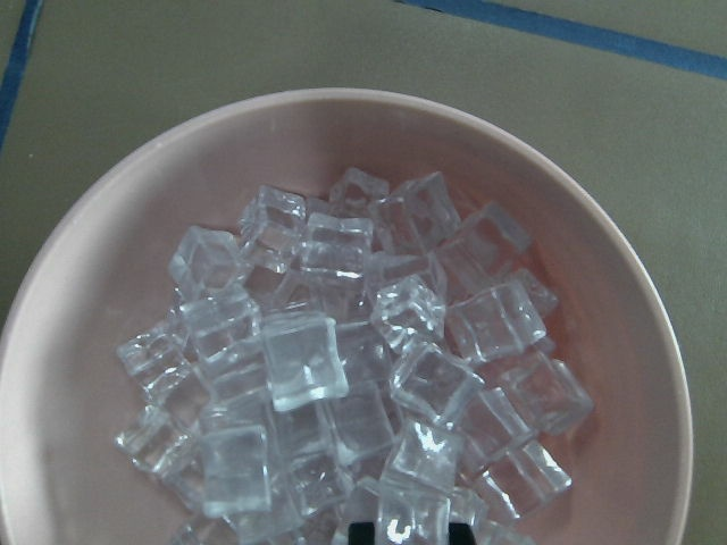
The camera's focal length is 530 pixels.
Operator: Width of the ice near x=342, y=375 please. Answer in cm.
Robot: 2.6 cm
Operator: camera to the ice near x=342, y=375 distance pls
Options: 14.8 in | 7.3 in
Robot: 7.3 in
